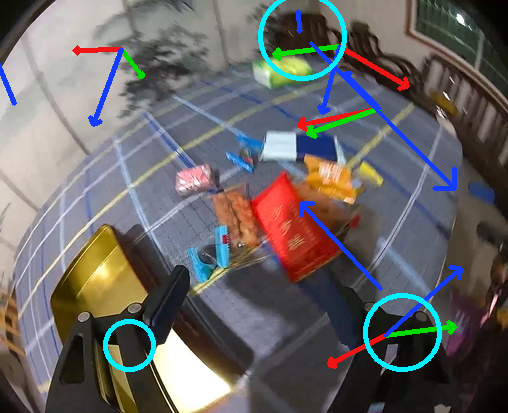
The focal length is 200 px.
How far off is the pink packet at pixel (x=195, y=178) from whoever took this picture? Approximately 24.5 cm.
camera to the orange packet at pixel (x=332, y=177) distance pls Approximately 21.7 cm.
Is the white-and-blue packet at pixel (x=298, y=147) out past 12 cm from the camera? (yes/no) Yes.
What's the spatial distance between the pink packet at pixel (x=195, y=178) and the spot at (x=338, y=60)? Approximately 111.8 cm.
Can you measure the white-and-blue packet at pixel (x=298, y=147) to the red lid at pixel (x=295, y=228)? Approximately 13.7 cm.
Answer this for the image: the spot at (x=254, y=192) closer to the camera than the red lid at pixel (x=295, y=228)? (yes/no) No.
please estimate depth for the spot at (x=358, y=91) Approximately 38.6 cm.
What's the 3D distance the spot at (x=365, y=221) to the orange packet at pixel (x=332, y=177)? Approximately 6.8 cm.
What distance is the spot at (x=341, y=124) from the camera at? Approximately 31.1 cm.
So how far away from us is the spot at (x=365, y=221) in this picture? Approximately 21.6 cm.
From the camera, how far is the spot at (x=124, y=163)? Approximately 32.6 cm.
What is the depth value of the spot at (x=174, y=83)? Approximately 82.8 cm.
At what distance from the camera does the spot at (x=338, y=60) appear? Approximately 76.1 cm.
